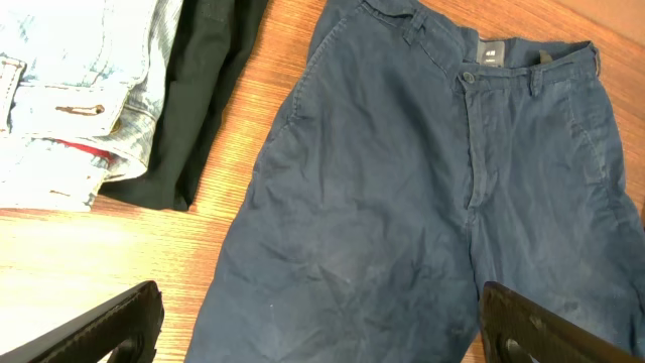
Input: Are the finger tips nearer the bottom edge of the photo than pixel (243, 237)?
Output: Yes.
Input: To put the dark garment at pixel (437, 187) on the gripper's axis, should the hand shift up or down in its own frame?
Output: Shift down.
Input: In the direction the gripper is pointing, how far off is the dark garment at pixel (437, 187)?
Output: 25.3 cm along the approach axis.
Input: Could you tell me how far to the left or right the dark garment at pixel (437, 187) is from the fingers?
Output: Roughly 12.7 cm right.
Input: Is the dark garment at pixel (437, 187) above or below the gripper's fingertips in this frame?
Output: In the frame, the dark garment at pixel (437, 187) is above the gripper's fingertips.
